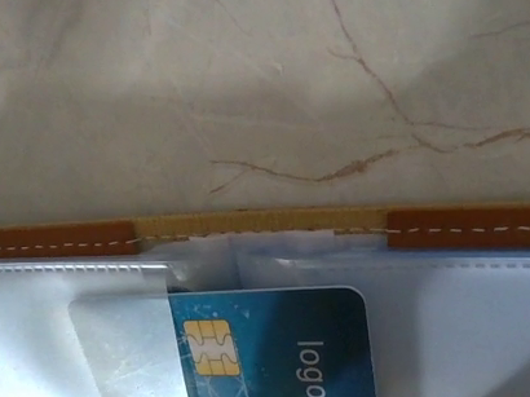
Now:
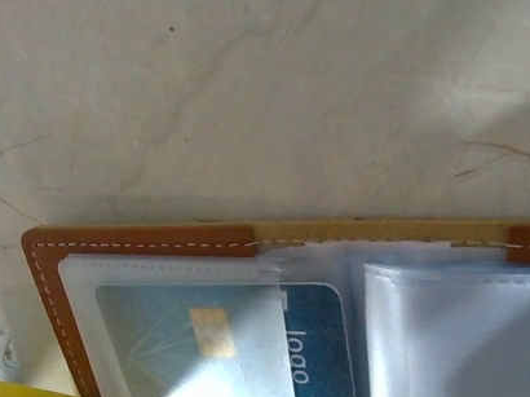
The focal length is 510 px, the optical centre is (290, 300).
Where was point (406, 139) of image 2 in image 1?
[162, 160]
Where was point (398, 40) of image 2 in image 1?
[137, 71]
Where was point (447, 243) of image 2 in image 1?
moved
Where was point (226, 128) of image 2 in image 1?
[3, 158]
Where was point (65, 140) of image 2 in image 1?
out of view
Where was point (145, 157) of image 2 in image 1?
out of view
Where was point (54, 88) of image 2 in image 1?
out of view
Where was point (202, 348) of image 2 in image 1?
moved
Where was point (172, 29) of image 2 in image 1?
out of view
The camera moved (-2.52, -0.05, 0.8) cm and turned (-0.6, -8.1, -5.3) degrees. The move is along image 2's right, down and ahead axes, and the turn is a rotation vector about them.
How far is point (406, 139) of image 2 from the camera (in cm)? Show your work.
In image 1: (162, 160)
Lens distortion: small
Without the rotation = (162, 160) rotated by (0.6, 8.1, 5.3) degrees = (249, 150)
Disparity in x = 249 - 406 = -157 px
Pixels from centre = 249 - 290 = -41 px
Depth = (focal length * move right - pixels from centre * move ahead) / disparity = (510 * (-2.52) - (-41) * 0.8) / (-157) = (-1285.2 - (-32.8)) / (-157) = -1252.4 / (-157) = 8.0 cm
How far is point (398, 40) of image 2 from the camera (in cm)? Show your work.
In image 1: (137, 71)
Lens distortion: small
Without the rotation = (137, 71) rotated by (0.6, 8.1, 5.3) degrees = (233, 62)
Disparity in x = 233 - 398 = -165 px
Pixels from centre = 233 - 290 = -57 px
Depth = (focal length * move right - pixels from centre * move ahead) / disparity = (510 * (-2.52) - (-57) * 0.8) / (-165) = (-1285.2 - (-45.6)) / (-165) = -1239.6 / (-165) = 7.5 cm
